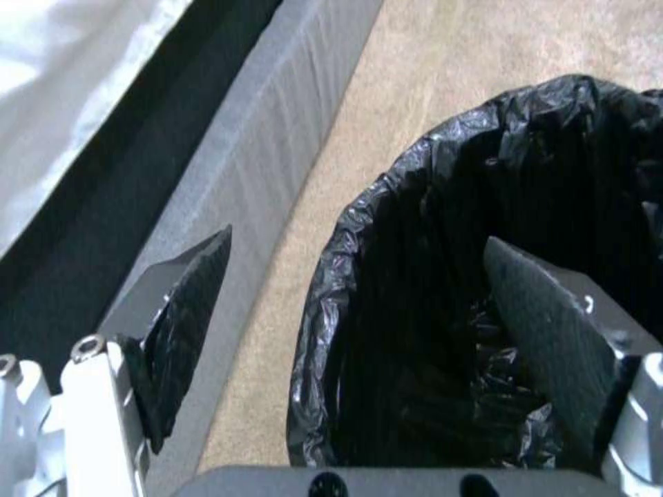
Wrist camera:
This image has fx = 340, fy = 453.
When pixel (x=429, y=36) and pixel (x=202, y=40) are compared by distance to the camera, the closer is pixel (x=202, y=40).
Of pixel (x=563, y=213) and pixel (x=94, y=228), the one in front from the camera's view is pixel (x=563, y=213).
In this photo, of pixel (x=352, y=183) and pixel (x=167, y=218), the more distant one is pixel (x=352, y=183).
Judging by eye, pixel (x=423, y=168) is 8 inches from the camera.
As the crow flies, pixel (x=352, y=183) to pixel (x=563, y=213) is 15 inches.
